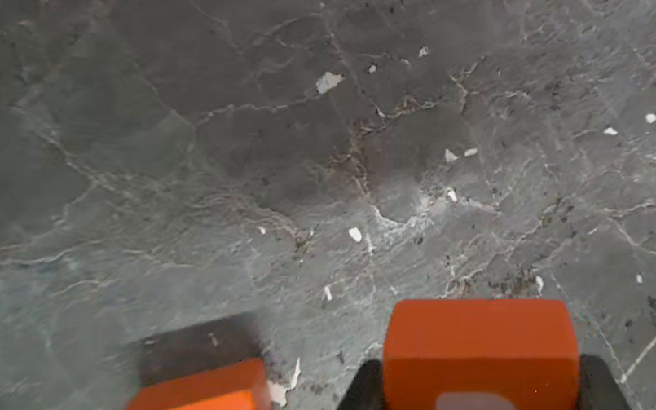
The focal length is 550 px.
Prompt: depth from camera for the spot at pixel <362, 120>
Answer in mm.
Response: 148 mm

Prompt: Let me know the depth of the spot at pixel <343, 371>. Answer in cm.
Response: 16.1 cm

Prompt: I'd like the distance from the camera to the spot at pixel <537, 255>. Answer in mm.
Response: 151 mm

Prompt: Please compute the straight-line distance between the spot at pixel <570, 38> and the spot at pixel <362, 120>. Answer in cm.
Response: 6.2 cm

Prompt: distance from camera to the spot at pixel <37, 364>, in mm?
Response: 165 mm

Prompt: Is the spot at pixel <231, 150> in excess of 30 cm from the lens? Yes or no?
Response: no

